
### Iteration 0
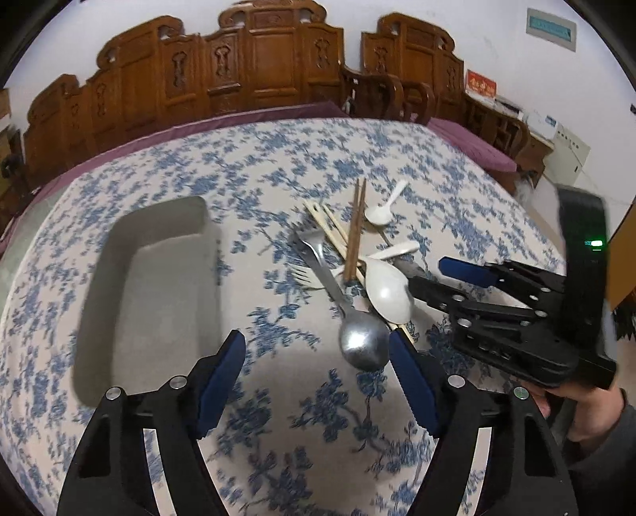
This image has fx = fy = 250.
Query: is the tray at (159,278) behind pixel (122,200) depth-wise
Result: no
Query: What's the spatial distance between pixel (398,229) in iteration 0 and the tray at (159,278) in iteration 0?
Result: 28.0 cm
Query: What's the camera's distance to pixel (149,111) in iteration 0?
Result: 80.3 cm

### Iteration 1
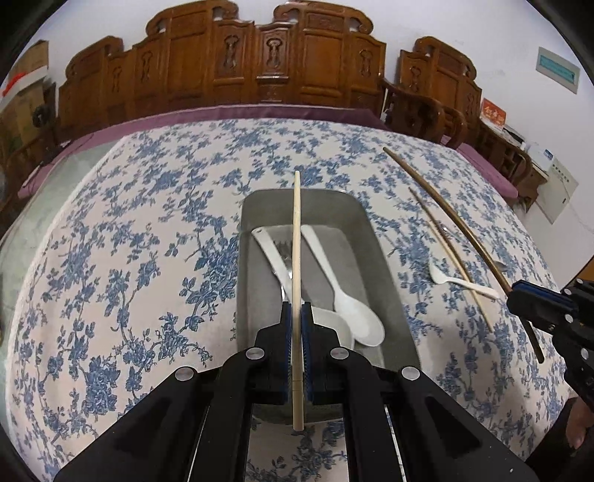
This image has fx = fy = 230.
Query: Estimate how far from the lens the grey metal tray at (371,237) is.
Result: 20.9 cm

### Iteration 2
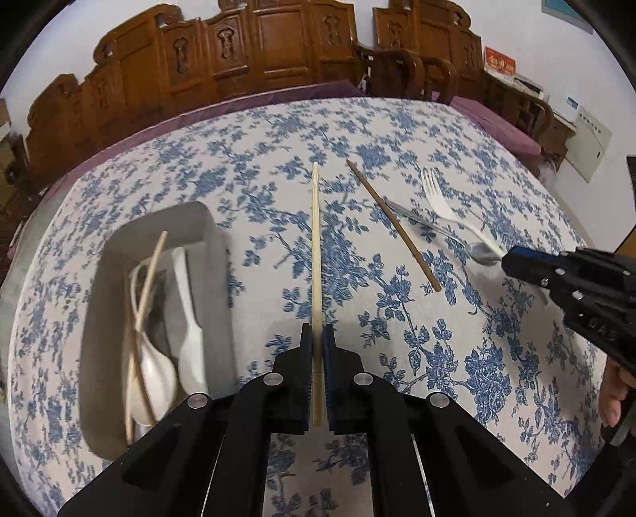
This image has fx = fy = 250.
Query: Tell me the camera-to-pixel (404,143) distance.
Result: 33.9 cm
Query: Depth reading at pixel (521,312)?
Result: 17.8 cm

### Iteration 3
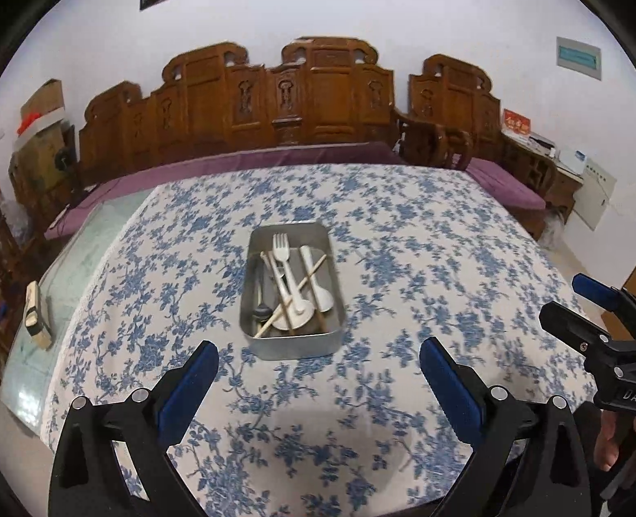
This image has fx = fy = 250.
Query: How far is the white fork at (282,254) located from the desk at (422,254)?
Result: 24.8 cm

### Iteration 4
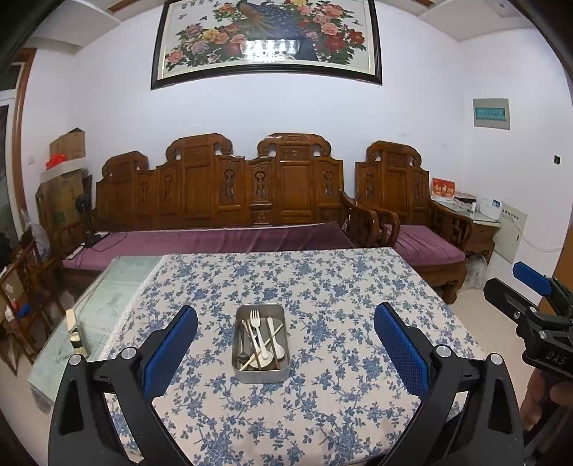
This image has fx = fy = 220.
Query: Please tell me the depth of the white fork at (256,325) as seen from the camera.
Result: 54.2 cm
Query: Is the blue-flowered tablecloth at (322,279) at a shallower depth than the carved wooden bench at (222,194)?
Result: yes
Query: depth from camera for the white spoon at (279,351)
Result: 46.8 cm
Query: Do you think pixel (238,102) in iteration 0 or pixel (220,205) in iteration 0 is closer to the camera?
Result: pixel (220,205) in iteration 0
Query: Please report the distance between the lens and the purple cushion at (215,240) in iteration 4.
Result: 130.7 cm
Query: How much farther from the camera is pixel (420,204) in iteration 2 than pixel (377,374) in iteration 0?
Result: 8.1 cm
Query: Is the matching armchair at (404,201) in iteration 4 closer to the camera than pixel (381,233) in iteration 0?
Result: no
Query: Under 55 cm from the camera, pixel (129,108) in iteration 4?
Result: no
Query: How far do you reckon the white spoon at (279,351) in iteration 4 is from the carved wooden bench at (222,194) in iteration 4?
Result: 126.5 cm
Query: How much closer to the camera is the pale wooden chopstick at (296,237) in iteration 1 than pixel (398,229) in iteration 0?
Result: 12.3 cm
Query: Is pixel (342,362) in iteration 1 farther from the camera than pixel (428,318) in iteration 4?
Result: no
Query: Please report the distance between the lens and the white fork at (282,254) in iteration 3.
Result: 39.8 cm
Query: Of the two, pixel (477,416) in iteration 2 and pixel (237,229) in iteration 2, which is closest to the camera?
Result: pixel (477,416) in iteration 2
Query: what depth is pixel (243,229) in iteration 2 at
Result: 24.1 cm
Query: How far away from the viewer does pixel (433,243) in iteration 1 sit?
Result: 28.2 cm
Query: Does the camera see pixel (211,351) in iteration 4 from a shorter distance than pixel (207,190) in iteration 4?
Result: yes
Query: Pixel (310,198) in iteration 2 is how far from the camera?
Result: 26.3 cm
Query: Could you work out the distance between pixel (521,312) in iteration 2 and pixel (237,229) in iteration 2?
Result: 30.5 cm
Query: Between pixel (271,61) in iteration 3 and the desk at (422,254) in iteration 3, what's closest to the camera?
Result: the desk at (422,254) in iteration 3
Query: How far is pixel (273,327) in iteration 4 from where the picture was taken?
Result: 54.7 cm
